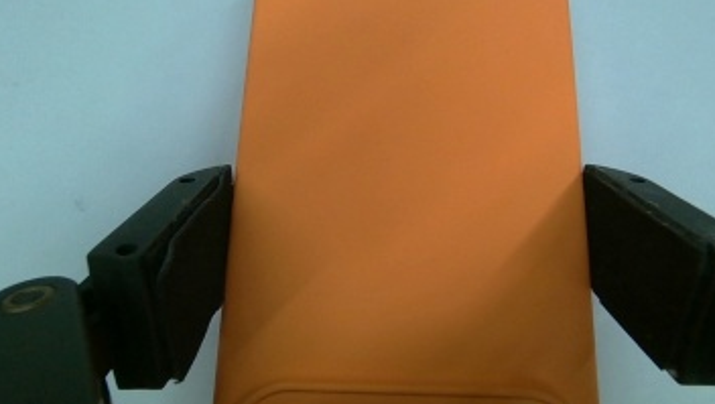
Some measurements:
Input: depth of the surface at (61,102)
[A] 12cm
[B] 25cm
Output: A
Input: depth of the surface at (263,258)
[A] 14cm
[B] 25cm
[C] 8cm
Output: C
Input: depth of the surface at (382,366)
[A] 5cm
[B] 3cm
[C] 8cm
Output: C
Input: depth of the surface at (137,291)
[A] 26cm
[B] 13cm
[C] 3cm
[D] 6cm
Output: D
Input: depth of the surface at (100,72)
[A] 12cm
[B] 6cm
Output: A
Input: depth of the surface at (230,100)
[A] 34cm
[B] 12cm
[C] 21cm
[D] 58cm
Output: B
